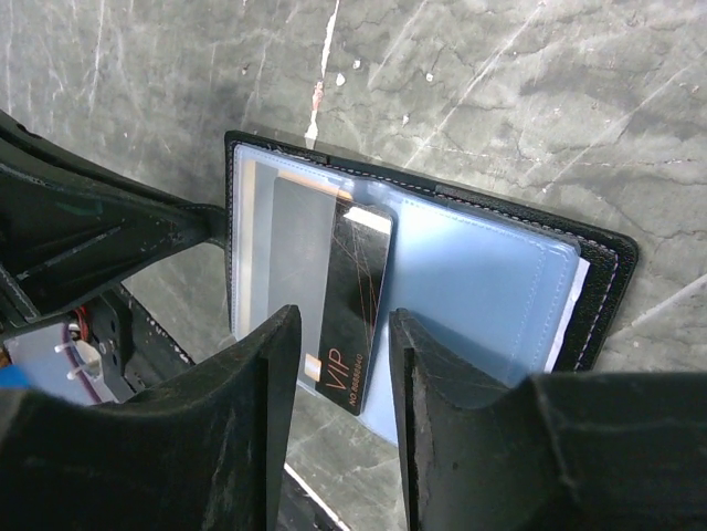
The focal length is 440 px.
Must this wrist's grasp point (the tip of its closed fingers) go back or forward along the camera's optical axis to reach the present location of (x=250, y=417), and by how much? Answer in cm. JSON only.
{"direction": "back", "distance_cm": 6.5}

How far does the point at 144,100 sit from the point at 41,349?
45.5cm

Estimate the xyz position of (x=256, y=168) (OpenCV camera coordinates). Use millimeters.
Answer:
(-42, -37, 172)

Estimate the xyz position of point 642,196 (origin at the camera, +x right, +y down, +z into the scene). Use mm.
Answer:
(68, -16, 104)

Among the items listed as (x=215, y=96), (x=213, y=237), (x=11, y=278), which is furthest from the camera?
(x=213, y=237)

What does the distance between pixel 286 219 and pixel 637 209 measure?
4.56 inches

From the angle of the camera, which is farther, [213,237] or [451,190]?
[213,237]

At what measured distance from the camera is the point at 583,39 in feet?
0.341

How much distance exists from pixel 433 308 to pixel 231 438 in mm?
81

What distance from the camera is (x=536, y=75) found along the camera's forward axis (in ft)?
0.369

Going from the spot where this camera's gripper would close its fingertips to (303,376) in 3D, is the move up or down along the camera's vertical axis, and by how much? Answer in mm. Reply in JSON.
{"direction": "down", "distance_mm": 32}

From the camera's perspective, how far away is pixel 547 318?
11.7 centimetres

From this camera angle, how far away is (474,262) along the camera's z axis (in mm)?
126

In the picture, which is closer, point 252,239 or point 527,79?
point 527,79

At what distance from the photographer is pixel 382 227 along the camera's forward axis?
141 millimetres

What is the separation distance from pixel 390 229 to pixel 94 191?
0.409 feet

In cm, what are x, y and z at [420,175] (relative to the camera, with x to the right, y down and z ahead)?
(1.9, -2.8, 14.1)

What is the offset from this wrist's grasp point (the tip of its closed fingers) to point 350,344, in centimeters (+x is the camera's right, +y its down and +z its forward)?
(-0.1, 1.4, 1.4)

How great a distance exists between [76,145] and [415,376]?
0.332m

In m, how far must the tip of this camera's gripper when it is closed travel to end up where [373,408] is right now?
0.045

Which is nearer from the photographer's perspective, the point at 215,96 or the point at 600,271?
the point at 600,271

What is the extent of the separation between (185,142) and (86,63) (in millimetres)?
115

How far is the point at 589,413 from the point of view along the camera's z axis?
32 mm

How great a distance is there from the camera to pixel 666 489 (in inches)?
1.14

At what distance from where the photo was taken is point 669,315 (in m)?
0.107

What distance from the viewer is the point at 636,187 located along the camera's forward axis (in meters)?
0.104

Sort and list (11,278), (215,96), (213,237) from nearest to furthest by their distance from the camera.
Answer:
(11,278) < (215,96) < (213,237)
